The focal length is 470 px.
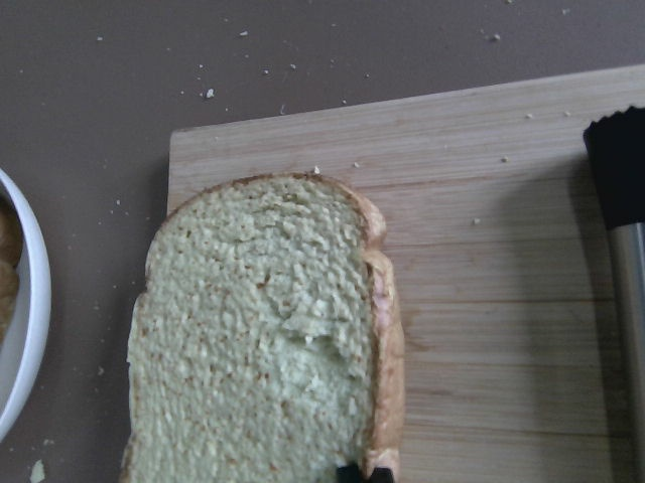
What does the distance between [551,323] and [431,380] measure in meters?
0.049

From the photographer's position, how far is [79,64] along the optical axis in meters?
0.282

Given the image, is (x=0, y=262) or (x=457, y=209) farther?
(x=0, y=262)

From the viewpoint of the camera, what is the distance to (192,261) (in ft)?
0.563

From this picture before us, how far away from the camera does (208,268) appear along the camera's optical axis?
169 mm

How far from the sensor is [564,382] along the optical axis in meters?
0.168

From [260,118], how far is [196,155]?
3.9 centimetres

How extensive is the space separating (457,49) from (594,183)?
87mm

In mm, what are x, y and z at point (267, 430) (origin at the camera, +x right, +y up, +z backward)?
(-18, -62, -151)

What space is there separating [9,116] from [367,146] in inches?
9.41

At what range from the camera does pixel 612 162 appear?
0.151m

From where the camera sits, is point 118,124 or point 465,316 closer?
point 465,316

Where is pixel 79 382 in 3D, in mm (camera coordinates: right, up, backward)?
(-128, -75, -244)

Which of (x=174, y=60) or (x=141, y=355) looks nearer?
(x=141, y=355)

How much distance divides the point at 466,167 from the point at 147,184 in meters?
0.166

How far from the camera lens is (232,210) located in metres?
0.171

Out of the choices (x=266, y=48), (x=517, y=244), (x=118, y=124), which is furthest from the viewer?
(x=118, y=124)

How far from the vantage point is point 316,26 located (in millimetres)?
238

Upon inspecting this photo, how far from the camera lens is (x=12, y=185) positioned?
0.247m

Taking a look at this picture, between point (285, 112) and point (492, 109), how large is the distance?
0.100 metres

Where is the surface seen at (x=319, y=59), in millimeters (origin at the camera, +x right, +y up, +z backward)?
(-2, 91, -234)

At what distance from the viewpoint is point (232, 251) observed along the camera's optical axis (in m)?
0.167

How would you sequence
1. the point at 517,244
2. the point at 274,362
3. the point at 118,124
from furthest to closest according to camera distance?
1. the point at 118,124
2. the point at 517,244
3. the point at 274,362
